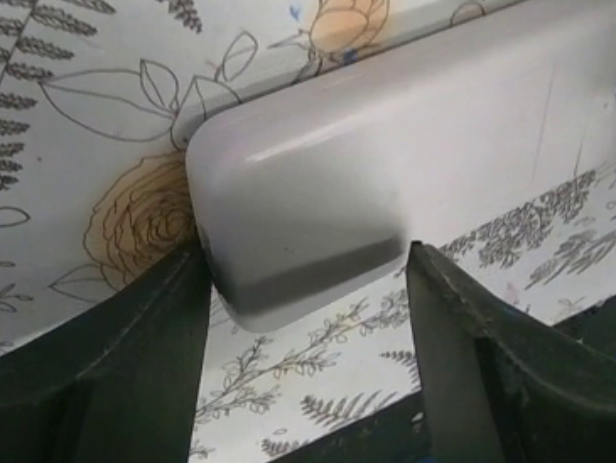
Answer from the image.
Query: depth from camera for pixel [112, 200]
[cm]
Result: Around 13.2 centimetres.
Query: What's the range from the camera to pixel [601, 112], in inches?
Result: Around 6.4 inches.
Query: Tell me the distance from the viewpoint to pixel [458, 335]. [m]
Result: Around 0.095 metres.
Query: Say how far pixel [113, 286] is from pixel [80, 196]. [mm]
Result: Around 26 millimetres.
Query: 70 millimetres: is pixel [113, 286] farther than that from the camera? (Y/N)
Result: Y.
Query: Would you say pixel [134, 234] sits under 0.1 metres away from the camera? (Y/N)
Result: N.
